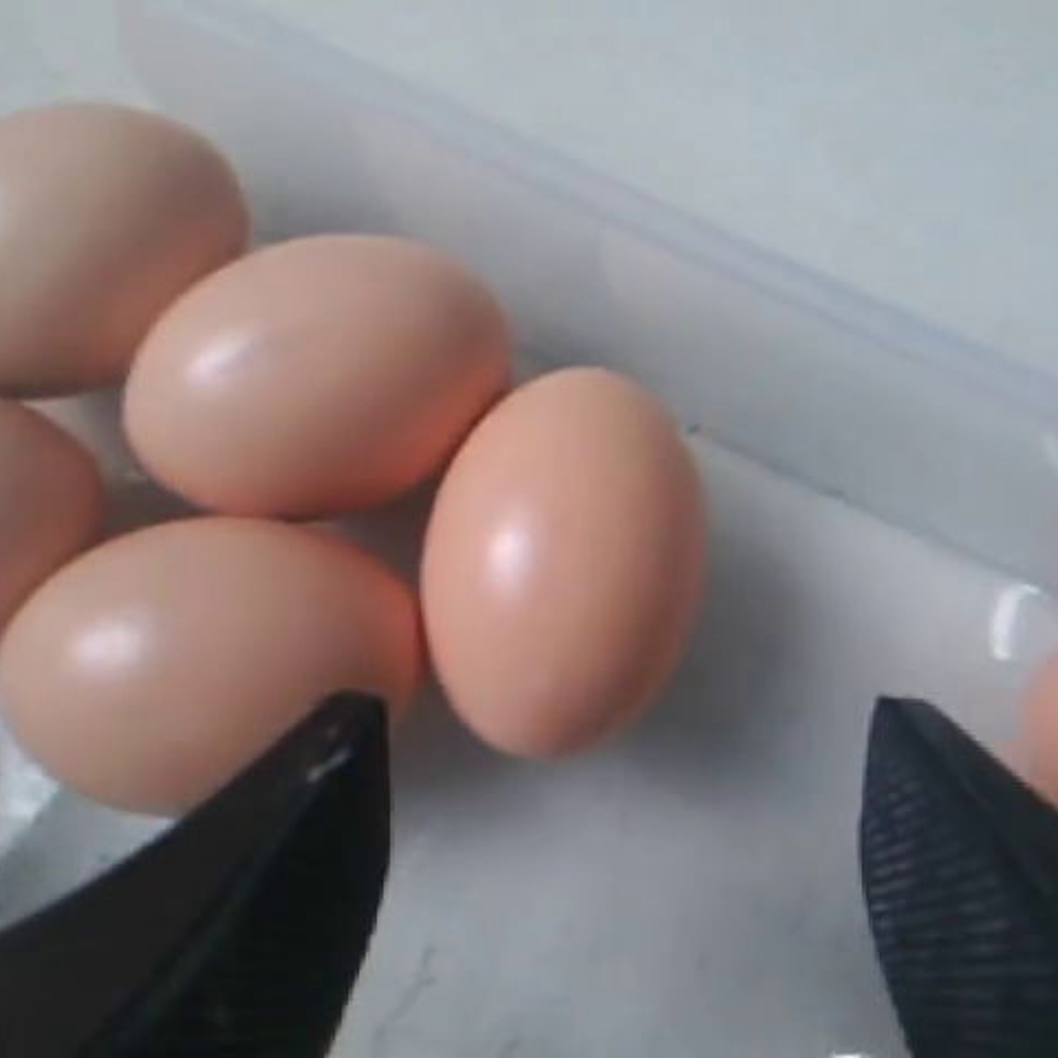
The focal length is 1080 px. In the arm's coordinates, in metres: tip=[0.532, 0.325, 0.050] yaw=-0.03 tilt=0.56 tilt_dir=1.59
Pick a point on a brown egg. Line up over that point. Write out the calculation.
Brown egg: pixel (188, 640)
Where the gripper would land: (637, 749)
Error right in the picture ≈ -0.058 m
Error up in the picture ≈ 0.015 m
Picture right, in the arm's axes = (cos(yaw), sin(yaw)) = (cos(-0.03), sin(-0.03)) = (1.000, -0.030)
Picture up, in the arm's axes = (-sin(yaw), cos(yaw)) = (0.030, 1.000)
Move = error right × picture right + error up × picture up = -0.058 × (1.000, -0.030) + 0.015 × (0.030, 1.000) = (-0.058, 0.017) m
Target = tip + move = (0.532, 0.325) + (-0.058, 0.017) = (0.474, 0.342) m
Length of the move = √((-0.058)² + 0.017²) = 0.060 m
Lined up to begin with (within 0.02 m)? 0.060 ≥ 0.02, so no
